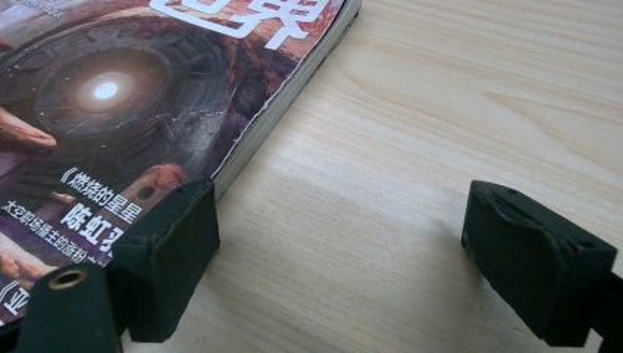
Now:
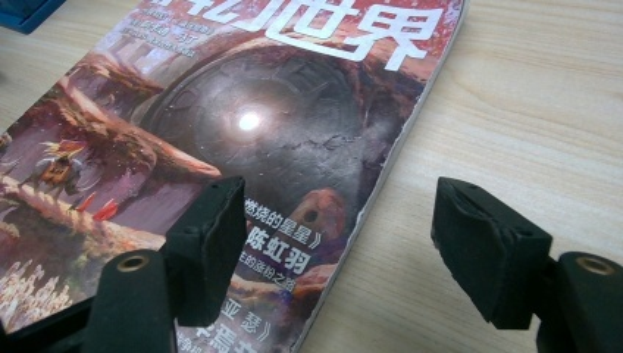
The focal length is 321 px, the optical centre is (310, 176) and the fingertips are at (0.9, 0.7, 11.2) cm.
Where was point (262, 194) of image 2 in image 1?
[98, 168]
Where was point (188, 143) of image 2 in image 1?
[26, 108]
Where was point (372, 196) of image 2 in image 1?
[217, 173]
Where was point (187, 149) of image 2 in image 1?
[22, 114]
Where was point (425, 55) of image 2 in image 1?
[306, 35]
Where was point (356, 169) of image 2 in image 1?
[208, 145]
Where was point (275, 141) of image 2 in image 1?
[129, 112]
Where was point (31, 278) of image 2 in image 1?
out of view
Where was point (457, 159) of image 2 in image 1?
[328, 144]
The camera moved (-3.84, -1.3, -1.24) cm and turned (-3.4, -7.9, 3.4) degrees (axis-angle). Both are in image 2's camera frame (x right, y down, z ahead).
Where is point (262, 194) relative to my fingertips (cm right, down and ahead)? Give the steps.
In image 1: (98, 168)
Lens distortion: small
With the camera's turn undone = (98, 168) rotated by (3.4, 7.9, -3.4) degrees = (156, 161)
Disparity in x = 156 − 262 = -106 px
Pixels from centre = 156 − 310 = -154 px
Depth = (focal length × move right − pixels from centre × move ahead) ÷ disparity = (321 × (-3.84) − (-154) × (-1.24)) ÷ (-106) = (-1232.64 − 190.96) ÷ (-106) = -1423.6 ÷ (-106) = 13.4 cm
Right of the camera = (x − centre x) × depth ÷ focal length = (262 − 310) × 13.4 ÷ 321 = -2.0 cm
Down from the camera = (y − centre y) × depth ÷ focal length = (194 − 176) × 13.4 ÷ 321 = 0.8 cm
From the fingertips = (right, down, depth) − fingertips = (-2.0, 0.8, 13.4) − (0.9, 0.7, 11.2) = (-2.9, 0.1, 2.2) cm
Between the fingers? no
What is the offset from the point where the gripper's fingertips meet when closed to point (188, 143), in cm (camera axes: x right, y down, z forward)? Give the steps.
In image 1: (26, 108)
Lens distortion: small
With the camera's turn undone = (26, 108) rotated by (3.4, 7.9, -3.4) degrees = (90, 110)
Disparity in x = 90 − 188 = -98 px
Pixels from centre = 90 − 310 = -220 px
Depth = (focal length × move right − pixels from centre × move ahead) ÷ disparity = (321 × (-3.84) − (-220) × (-1.24)) ÷ (-98) = (-1232.64 − 272.8) ÷ (-98) = -1505.44 ÷ (-98) = 15.4 cm
Right of the camera = (x − centre x) × depth ÷ focal length = (188 − 310) × 15.4 ÷ 321 = -5.9 cm
Down from the camera = (y − centre y) × depth ÷ focal length = (143 − 176) × 15.4 ÷ 321 = -1.6 cm
From the fingertips = (right, down, depth) − fingertips = (-5.9, -1.6, 15.4) − (0.9, 0.7, 11.2) = (-6.8, -2.3, 4.2) cm
Between the fingers? no
